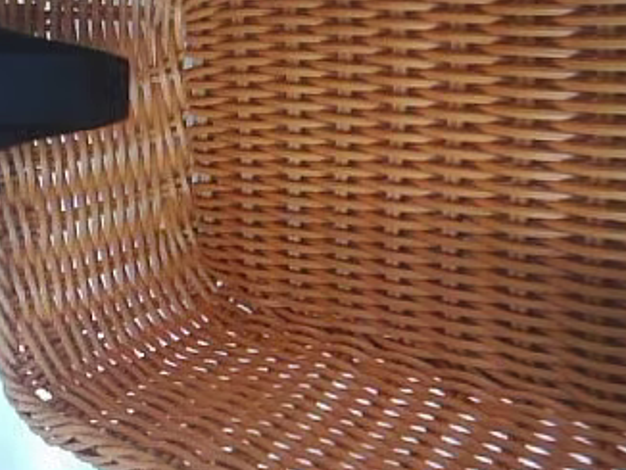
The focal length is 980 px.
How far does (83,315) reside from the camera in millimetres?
354

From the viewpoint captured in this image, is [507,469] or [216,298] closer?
[507,469]

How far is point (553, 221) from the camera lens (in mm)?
273

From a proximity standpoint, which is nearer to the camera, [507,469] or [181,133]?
[507,469]

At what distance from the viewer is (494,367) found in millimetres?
293

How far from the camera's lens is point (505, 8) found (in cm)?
27.1

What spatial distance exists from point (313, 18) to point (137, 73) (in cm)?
7.3

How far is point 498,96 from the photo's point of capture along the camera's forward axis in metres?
0.28

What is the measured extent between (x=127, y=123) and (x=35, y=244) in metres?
0.06

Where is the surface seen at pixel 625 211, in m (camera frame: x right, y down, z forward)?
(0.079, -0.006, 0.259)

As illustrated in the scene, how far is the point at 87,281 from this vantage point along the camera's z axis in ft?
1.16

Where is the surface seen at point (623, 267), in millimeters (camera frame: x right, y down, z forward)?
(80, 9, 262)

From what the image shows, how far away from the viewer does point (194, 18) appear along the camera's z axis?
0.35 m

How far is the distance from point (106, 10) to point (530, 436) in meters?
0.20

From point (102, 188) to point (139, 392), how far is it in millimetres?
75

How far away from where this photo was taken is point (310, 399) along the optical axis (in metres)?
0.31

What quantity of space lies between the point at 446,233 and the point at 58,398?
5.79 inches

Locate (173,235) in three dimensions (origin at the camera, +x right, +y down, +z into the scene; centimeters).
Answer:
(-5.3, 0.0, 37.0)

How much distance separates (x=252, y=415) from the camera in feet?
1.02

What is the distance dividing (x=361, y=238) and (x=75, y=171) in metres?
0.11
